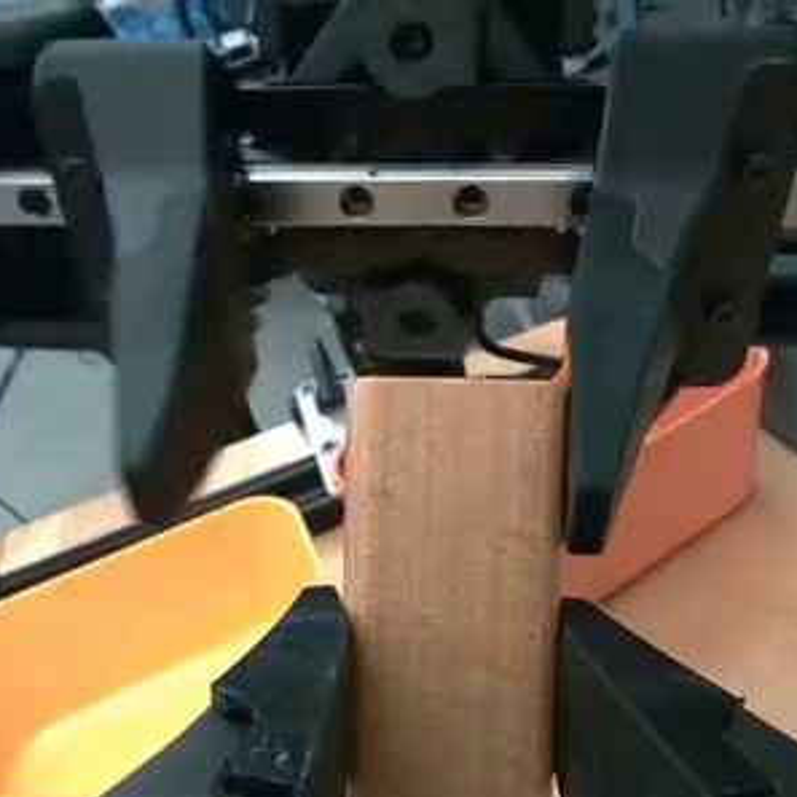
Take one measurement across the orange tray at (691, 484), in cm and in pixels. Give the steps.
Physical size ~ 13.0 cm
Edge pixels: (614, 592), (766, 362)
Size in the image = sqrt((766 - 614)**2 + (592 - 362)**2) = 276 px
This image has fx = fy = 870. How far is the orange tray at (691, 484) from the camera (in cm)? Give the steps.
Depth = focal length * physical size / size in the image = 870 * 13.0 / 276 = 41.0 cm
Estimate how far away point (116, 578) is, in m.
0.46
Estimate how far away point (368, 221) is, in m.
0.16
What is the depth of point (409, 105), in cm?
15.2
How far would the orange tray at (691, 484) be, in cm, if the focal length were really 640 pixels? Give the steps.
Depth = focal length * physical size / size in the image = 640 * 13.0 / 276 = 30.1 cm
